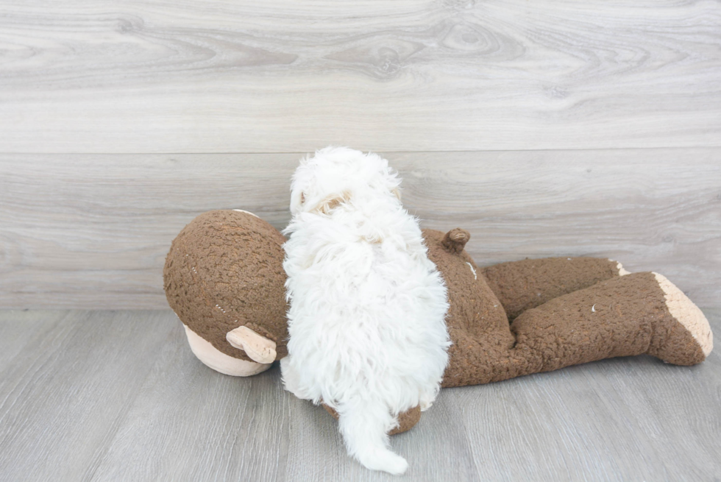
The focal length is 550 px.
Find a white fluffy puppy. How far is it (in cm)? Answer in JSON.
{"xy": [360, 302], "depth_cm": 48.5}
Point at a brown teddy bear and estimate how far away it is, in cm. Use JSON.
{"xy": [476, 317], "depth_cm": 57.9}
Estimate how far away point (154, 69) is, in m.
0.624
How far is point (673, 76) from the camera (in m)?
0.634
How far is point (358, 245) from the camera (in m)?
0.507
